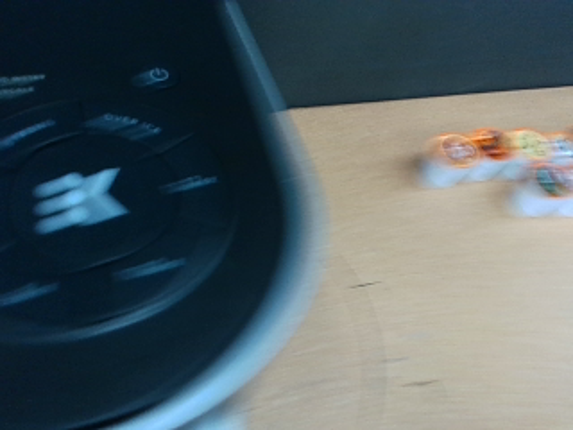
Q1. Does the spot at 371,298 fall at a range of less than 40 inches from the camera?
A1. yes

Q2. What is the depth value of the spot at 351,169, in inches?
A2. Estimated at 23.0 inches.

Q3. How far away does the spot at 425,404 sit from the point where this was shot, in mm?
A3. The depth is 450 millimetres.

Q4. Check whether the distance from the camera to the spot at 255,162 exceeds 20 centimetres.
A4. no

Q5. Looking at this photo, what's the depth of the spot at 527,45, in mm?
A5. Roughly 639 millimetres.

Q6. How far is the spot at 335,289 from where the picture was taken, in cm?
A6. Maybe 49.4 centimetres.

